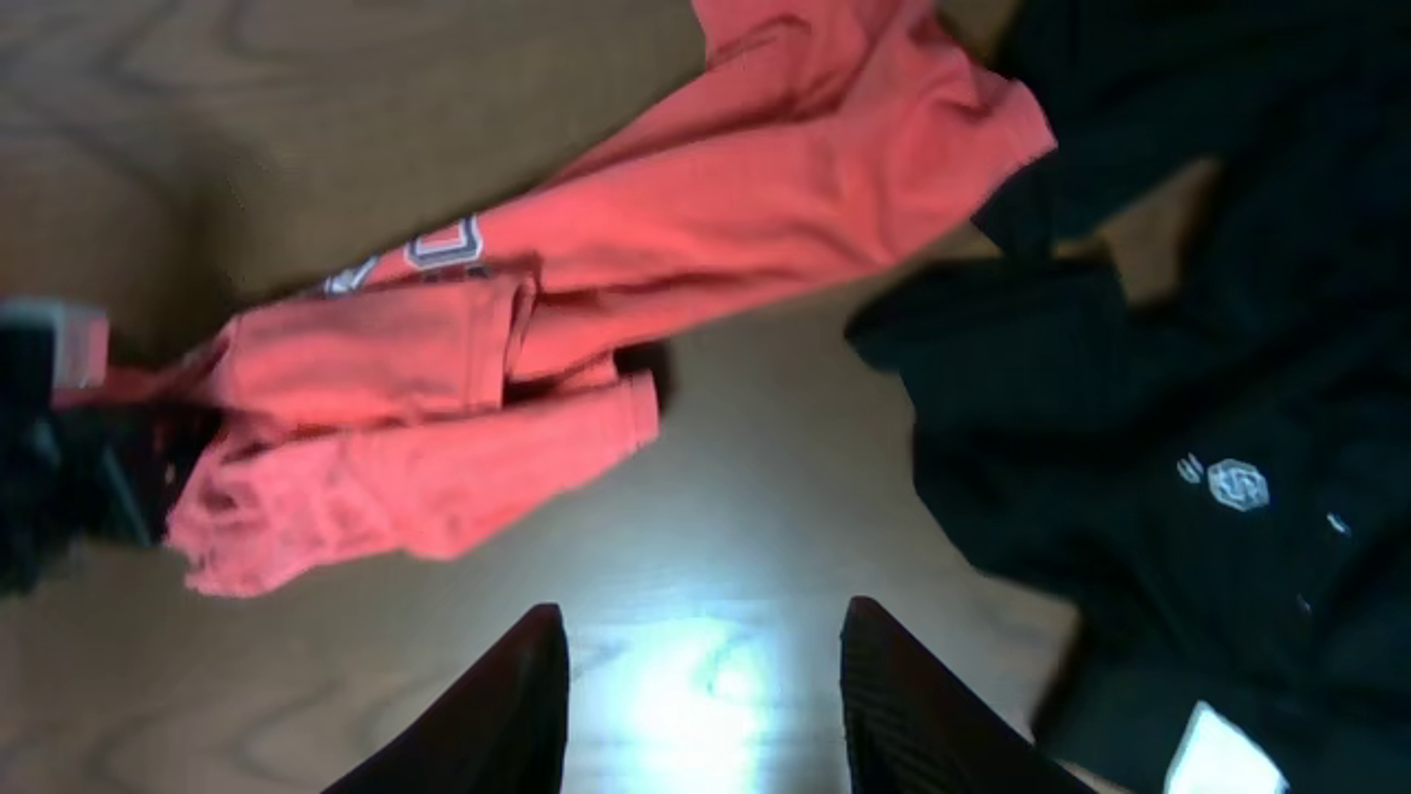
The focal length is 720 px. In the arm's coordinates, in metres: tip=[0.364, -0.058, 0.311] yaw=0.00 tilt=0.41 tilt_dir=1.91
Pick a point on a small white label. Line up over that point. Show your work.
Small white label: at (1213, 759)
Where the gripper would land: (780, 431)
Error right in the image: about 0.241 m
Error up in the image: about -0.177 m
Image right, in the arm's axes = (cos(yaw), sin(yaw)) = (cos(0.00), sin(0.00)) = (1.000, 0.000)
Image up, in the arm's axes = (-sin(yaw), cos(yaw)) = (0.000, 1.000)
Move = error right * image right + error up * image up = 0.241 * (1.000, 0.000) + (-0.177) * (0.000, 1.000) = (0.241, -0.177) m
Target = tip + move = (0.364, -0.058) + (0.241, -0.177) = (0.605, -0.235) m
Length of the move = sqrt(0.241^2 + (-0.177)^2) = 0.299 m
Already lined up (within 0.02 m)? 0.299 >= 0.02, so no
